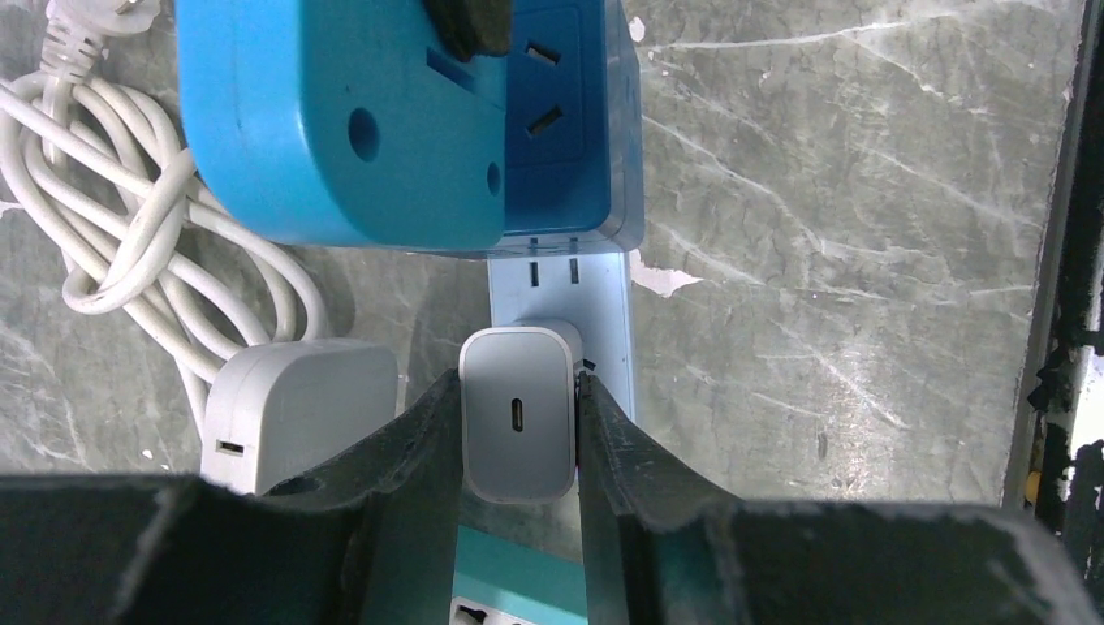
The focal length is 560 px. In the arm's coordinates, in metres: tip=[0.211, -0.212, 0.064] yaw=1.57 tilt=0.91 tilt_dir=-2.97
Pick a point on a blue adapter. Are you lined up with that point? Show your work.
Blue adapter: pixel (326, 117)
Going straight down, the gripper lands at: (527, 381)
Error right in the picture: about 0.004 m
Error up in the picture: about 0.038 m
Picture right, in the arm's axes = (cos(yaw), sin(yaw)) = (cos(1.57), sin(1.57)) = (0.001, 1.000)
Picture up, in the arm's axes = (-sin(yaw), cos(yaw)) = (-1.000, 0.001)
Move = error right * picture right + error up * picture up = 0.004 * (0.001, 1.000) + 0.038 * (-1.000, 0.001) = (-0.038, 0.004) m
Goal = tip + move = (0.211, -0.212) + (-0.038, 0.004) = (0.173, -0.208) m
Distance to move = sqrt((-0.038)^2 + 0.004^2) = 0.038 m
Lined up (within 0.02 m)? 0.038 >= 0.02, so no
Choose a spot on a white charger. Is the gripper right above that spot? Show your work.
White charger: pixel (517, 422)
Going straight down, the gripper lands at: (527, 381)
Error right in the picture: about 0.003 m
Error up in the picture: about -0.007 m
Picture right, in the arm's axes = (cos(yaw), sin(yaw)) = (cos(1.57), sin(1.57)) = (0.001, 1.000)
Picture up, in the arm's axes = (-sin(yaw), cos(yaw)) = (-1.000, 0.001)
Move = error right * picture right + error up * picture up = 0.003 * (0.001, 1.000) + (-0.007) * (-1.000, 0.001) = (0.007, 0.003) m
Goal = tip + move = (0.211, -0.212) + (0.007, 0.003) = (0.218, -0.209) m
Distance to move = sqrt(0.007^2 + 0.003^2) = 0.008 m
Lined up (within 0.02 m)? 0.008 < 0.02, so yes
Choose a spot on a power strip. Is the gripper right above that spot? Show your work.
Power strip: pixel (560, 276)
Going straight down, the gripper lands at: (527, 381)
Error right in the picture: about 0.004 m
Error up in the picture: about 0.030 m
Picture right, in the arm's axes = (cos(yaw), sin(yaw)) = (cos(1.57), sin(1.57)) = (0.001, 1.000)
Picture up, in the arm's axes = (-sin(yaw), cos(yaw)) = (-1.000, 0.001)
Move = error right * picture right + error up * picture up = 0.004 * (0.001, 1.000) + 0.030 * (-1.000, 0.001) = (-0.030, 0.004) m
Goal = tip + move = (0.211, -0.212) + (-0.030, 0.004) = (0.181, -0.208) m
Distance to move = sqrt((-0.030)^2 + 0.004^2) = 0.030 m
Lined up (within 0.02 m)? 0.030 >= 0.02, so no
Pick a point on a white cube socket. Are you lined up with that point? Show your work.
White cube socket: pixel (302, 404)
Going straight down, the gripper lands at: (527, 381)
Error right in the picture: about -0.055 m
Error up in the picture: about -0.006 m
Picture right, in the arm's axes = (cos(yaw), sin(yaw)) = (cos(1.57), sin(1.57)) = (0.001, 1.000)
Picture up, in the arm's axes = (-sin(yaw), cos(yaw)) = (-1.000, 0.001)
Move = error right * picture right + error up * picture up = -0.055 * (0.001, 1.000) + (-0.006) * (-1.000, 0.001) = (0.006, -0.055) m
Goal = tip + move = (0.211, -0.212) + (0.006, -0.055) = (0.217, -0.267) m
Distance to move = sqrt(0.006^2 + (-0.055)^2) = 0.055 m
Lined up (within 0.02 m)? 0.055 >= 0.02, so no
